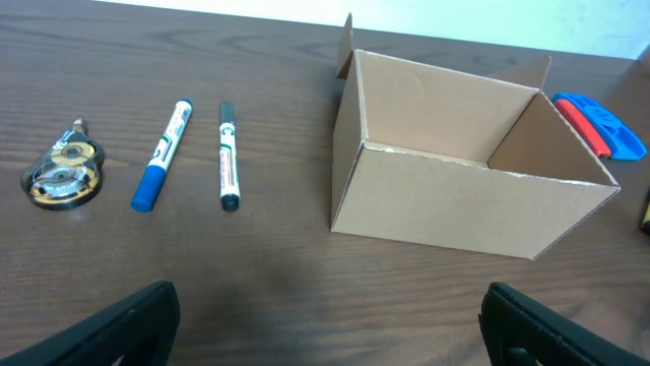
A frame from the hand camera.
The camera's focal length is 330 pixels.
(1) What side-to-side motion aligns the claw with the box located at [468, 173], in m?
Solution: right: 0.096 m
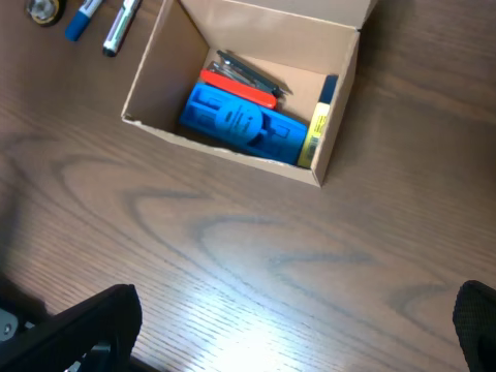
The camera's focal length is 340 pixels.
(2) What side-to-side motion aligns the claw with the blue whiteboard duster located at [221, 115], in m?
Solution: left: 0.083 m
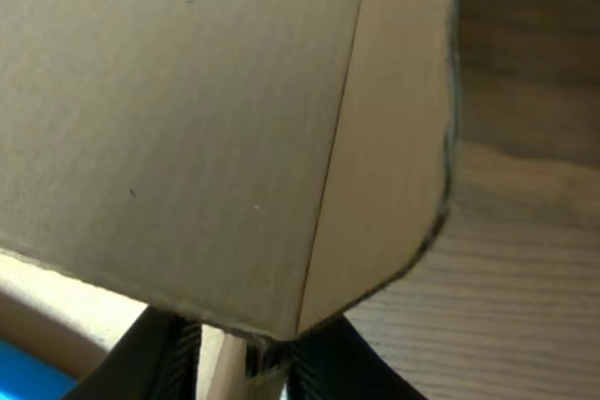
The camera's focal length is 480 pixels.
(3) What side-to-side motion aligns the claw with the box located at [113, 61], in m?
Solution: left: 0.027 m
